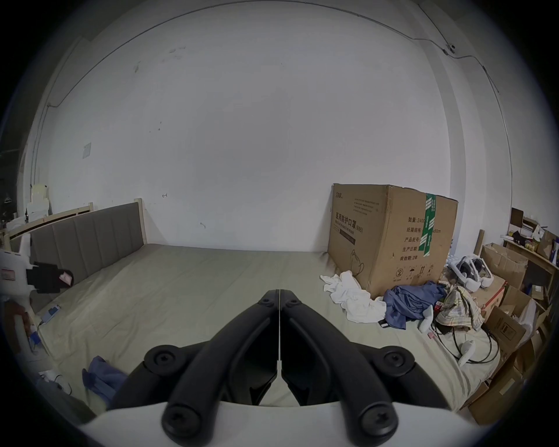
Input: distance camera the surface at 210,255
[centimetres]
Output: 102.2 cm
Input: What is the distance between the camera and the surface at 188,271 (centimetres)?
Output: 79.0 cm
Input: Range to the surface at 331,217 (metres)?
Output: 1.143 m
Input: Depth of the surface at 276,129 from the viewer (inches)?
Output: 39.6 in
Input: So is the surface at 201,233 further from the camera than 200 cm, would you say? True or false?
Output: false
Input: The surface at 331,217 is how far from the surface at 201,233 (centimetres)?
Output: 95.5 cm
